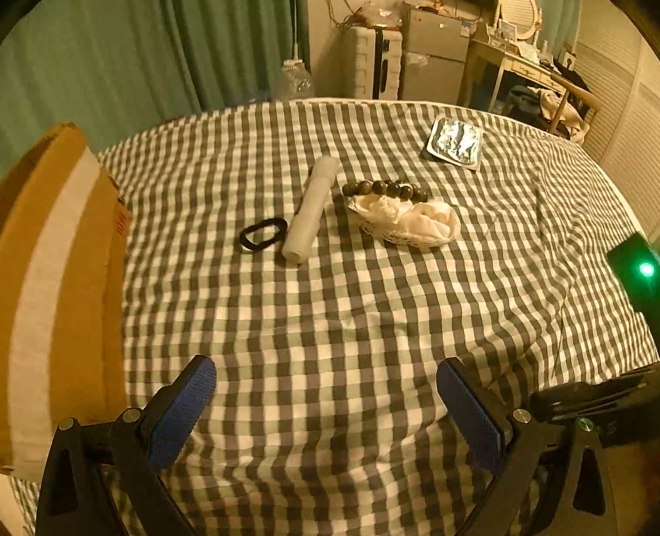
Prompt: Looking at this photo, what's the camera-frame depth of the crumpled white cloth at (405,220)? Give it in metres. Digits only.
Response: 0.198

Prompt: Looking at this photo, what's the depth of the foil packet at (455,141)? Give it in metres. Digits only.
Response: 0.270

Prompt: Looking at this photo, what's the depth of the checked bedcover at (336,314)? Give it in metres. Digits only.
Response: 0.184

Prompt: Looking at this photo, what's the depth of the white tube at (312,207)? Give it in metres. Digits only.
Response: 0.220

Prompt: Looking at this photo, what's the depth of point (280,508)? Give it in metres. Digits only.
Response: 0.114

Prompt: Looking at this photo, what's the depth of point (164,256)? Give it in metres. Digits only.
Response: 0.211

